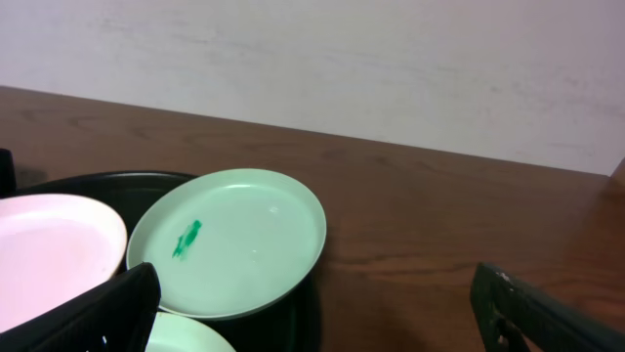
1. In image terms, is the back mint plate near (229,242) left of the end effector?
yes
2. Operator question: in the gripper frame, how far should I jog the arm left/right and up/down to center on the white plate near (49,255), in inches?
The alignment correction needed for the white plate near (49,255) in the gripper's frame is 9.3 inches to the left and 4.4 inches down.
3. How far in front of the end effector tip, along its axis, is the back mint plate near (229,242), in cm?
Around 18.3 centimeters forward.
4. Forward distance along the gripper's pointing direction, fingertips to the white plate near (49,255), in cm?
15.4 centimeters more.
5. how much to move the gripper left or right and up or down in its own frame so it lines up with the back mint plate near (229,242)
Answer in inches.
Move 3.1 inches to the left and 4.7 inches down.
